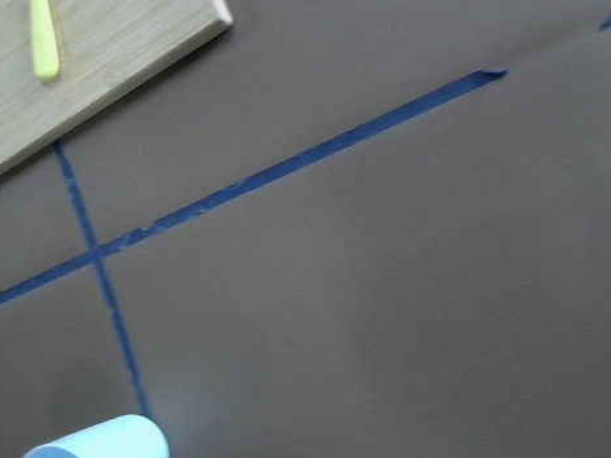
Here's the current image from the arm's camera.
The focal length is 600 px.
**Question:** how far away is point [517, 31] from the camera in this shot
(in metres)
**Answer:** 0.350 m

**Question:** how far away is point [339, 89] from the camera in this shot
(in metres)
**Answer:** 0.389 m

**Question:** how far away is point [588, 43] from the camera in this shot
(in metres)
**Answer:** 0.338 m

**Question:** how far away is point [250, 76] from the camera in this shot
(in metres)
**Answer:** 0.409 m

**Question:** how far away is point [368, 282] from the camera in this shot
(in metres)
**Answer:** 0.392 m

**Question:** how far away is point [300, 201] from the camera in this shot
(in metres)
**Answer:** 0.403 m

